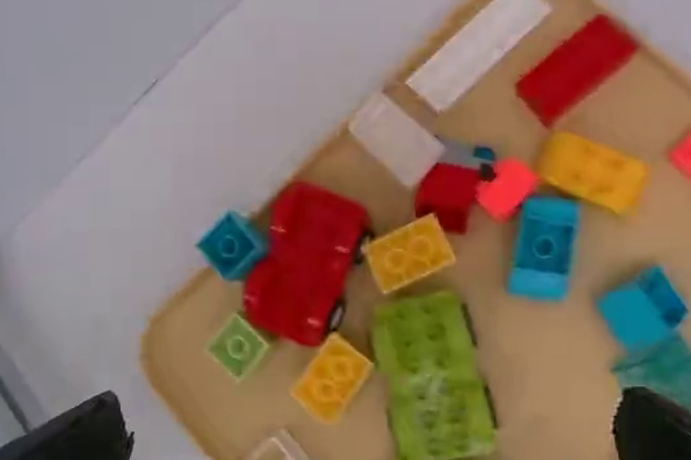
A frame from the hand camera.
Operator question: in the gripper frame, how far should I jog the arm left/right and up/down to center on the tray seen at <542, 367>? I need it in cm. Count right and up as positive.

10.4, -13.5

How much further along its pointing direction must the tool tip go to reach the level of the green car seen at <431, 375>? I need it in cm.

16.1

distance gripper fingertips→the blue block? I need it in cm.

22.5

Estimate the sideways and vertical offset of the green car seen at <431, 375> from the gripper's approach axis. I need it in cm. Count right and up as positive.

3.5, -13.3

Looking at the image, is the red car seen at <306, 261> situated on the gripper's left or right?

left

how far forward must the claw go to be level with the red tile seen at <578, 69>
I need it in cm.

24.0

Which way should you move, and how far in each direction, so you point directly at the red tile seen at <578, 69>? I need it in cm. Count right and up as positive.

12.3, 2.9

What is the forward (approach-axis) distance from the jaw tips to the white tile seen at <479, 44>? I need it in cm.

27.3

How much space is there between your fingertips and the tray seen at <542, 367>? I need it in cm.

24.1

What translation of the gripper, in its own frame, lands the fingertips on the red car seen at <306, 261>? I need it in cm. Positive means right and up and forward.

-4.0, -8.1, 20.5

